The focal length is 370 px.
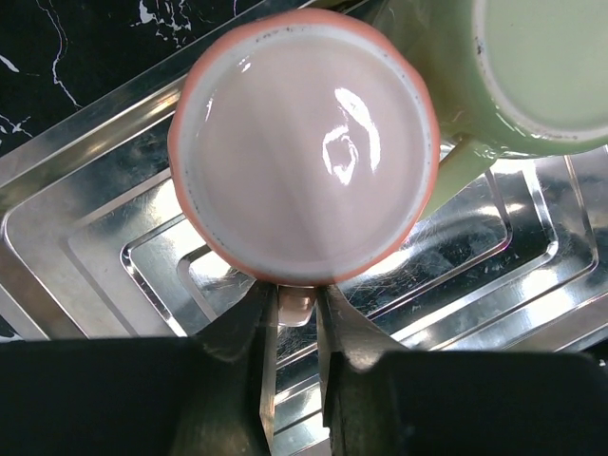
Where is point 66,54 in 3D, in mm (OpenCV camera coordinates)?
(-110, -82, 170)

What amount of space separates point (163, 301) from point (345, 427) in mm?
163

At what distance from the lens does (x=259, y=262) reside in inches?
4.32

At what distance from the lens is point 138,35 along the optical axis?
6.70 inches

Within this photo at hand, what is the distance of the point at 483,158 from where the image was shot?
117mm

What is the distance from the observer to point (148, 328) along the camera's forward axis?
0.210 meters

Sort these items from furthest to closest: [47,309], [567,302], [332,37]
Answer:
1. [567,302]
2. [47,309]
3. [332,37]

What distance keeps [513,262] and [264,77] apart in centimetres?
19.3

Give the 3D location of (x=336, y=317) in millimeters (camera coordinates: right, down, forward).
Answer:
(8, 22, 95)

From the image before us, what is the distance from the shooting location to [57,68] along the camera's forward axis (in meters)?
0.171

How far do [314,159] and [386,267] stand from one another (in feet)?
0.414

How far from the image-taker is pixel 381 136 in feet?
0.338

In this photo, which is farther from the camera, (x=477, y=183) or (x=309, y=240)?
(x=477, y=183)

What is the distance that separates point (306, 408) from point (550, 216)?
0.188 meters

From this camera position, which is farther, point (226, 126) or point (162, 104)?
point (162, 104)

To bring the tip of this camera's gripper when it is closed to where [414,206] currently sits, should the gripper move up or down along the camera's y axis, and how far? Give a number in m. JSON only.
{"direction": "up", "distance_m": 0.027}

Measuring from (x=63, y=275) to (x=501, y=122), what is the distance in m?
0.214

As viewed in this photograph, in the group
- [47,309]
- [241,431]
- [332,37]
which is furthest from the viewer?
[47,309]

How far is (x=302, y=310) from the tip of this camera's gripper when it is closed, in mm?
22

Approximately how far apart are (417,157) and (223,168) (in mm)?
55

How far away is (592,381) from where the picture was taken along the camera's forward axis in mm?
32

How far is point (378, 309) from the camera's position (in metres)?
0.220

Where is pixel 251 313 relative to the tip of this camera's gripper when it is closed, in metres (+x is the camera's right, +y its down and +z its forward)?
(-0.012, 0.002, -0.053)

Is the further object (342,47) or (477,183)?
(477,183)

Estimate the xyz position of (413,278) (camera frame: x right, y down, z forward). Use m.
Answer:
(0.063, 0.028, 0.217)

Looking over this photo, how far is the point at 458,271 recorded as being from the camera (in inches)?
8.59

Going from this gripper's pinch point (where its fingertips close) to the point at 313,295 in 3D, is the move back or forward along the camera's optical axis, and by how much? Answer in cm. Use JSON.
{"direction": "back", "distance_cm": 2.2}
